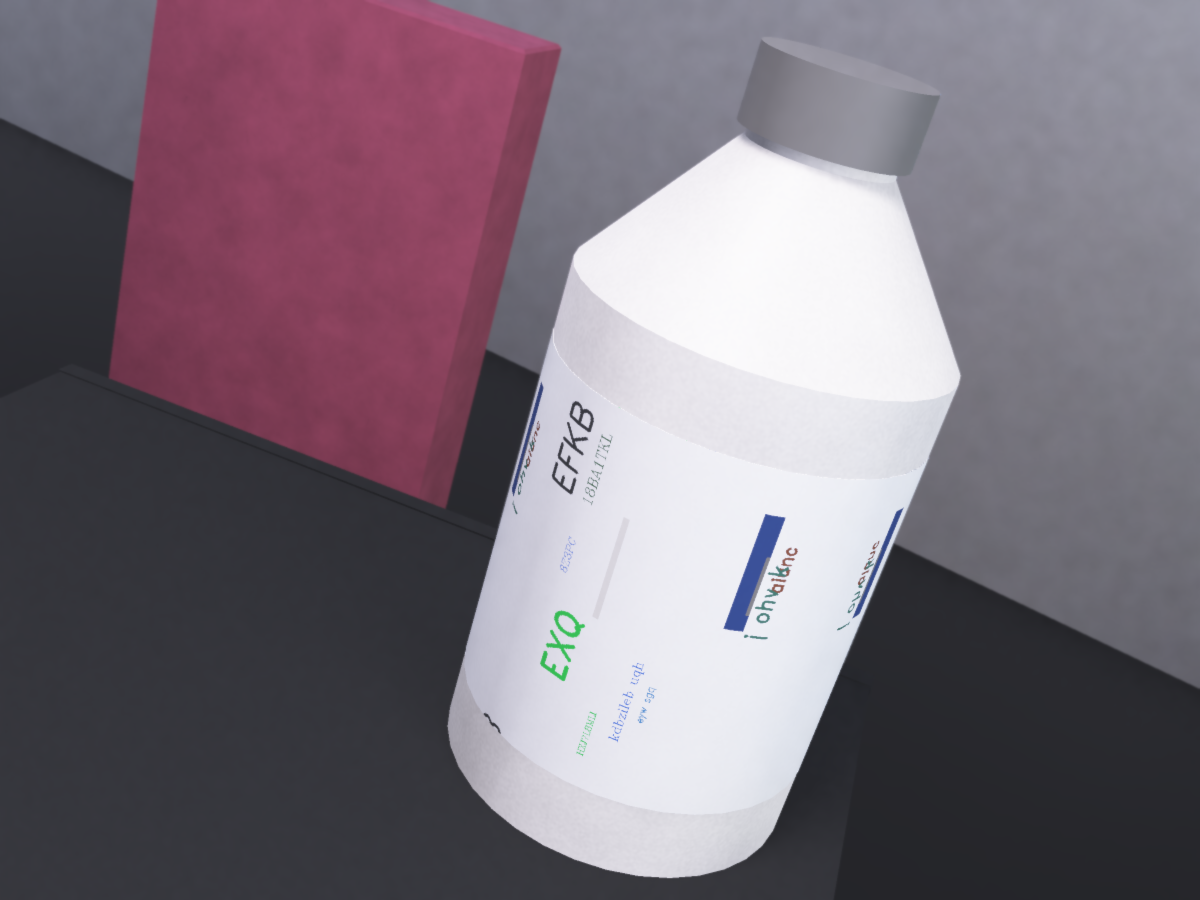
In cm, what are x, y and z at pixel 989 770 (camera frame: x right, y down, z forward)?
(78.1, 64.3, 266.2)

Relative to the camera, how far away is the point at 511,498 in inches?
9.42

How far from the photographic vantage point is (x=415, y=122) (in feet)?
4.78

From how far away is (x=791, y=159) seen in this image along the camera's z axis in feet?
0.68

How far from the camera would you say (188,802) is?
225 mm

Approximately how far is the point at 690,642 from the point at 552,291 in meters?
3.64

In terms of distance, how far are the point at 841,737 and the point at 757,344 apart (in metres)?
0.13

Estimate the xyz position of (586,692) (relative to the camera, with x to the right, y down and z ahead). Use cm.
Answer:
(-0.2, 4.1, 22.5)

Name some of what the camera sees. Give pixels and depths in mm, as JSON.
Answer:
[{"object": "bottle", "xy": [710, 482], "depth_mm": 206}]

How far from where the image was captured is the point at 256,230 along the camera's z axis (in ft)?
5.11

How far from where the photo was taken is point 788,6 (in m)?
3.30

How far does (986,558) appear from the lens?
3412 millimetres

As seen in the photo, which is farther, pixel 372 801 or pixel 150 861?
pixel 372 801

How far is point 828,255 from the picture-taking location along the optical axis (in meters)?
0.20

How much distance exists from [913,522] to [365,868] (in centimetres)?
337.3

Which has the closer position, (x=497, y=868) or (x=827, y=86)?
(x=827, y=86)

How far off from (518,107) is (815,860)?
50.05 inches

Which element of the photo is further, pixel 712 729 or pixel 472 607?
pixel 472 607
